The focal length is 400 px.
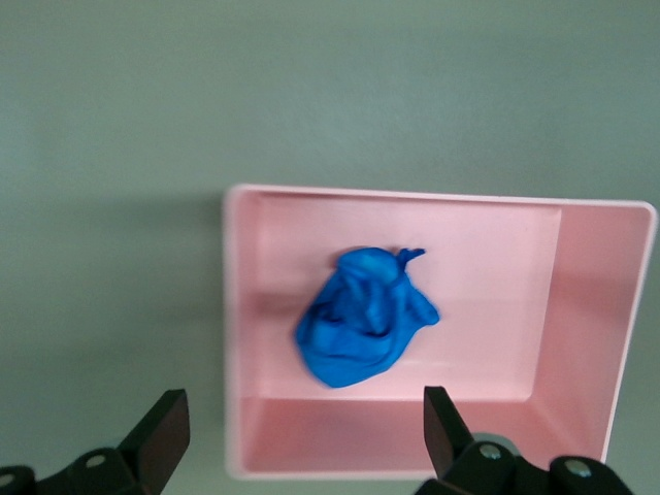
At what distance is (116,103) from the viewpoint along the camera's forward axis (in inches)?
13.87

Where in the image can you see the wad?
[363,316]

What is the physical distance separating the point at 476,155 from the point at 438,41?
0.351 feet

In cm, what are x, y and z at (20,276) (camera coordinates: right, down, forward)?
(-30.2, 2.7, 38.2)

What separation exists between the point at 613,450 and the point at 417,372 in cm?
25.6

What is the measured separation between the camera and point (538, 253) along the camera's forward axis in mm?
398

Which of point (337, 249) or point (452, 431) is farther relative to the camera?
point (337, 249)

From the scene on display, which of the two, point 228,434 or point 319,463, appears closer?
point 319,463

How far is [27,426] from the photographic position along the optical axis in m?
0.417

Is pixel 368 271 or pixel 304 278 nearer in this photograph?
pixel 368 271

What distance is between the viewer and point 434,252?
39.4 cm

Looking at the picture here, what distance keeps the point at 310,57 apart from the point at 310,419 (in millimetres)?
342

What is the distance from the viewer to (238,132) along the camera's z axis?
36.2 cm

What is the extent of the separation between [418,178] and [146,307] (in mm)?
294

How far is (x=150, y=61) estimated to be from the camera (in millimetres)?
346

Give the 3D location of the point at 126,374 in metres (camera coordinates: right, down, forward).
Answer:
(-0.213, 0.130, 0.409)

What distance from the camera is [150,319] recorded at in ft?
1.303

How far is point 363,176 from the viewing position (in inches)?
14.78
